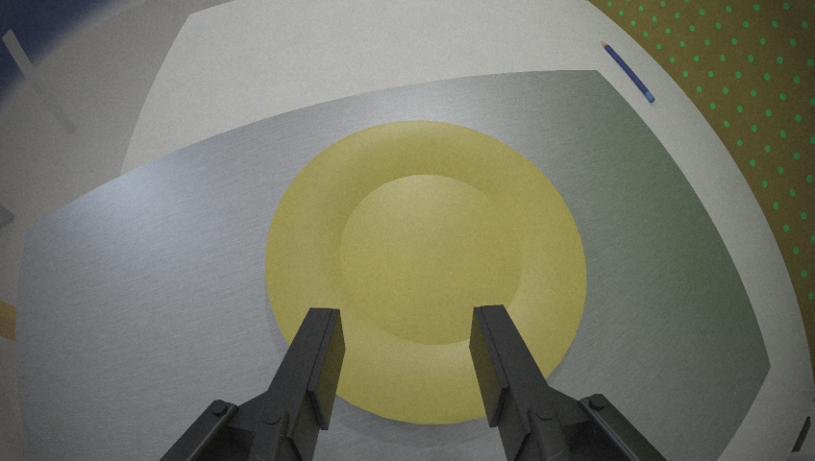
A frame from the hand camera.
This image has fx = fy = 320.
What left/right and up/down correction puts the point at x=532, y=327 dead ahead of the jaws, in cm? right: 7.0 centimeters, then down: 3.2 centimeters
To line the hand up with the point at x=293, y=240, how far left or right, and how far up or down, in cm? left: 6.3 centimeters, then up: 1.0 centimeters
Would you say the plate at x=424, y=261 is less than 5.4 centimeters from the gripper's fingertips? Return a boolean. false
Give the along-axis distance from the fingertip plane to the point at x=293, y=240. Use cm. 6.6 centimeters
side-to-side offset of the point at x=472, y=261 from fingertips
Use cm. right: 3.9 centimeters
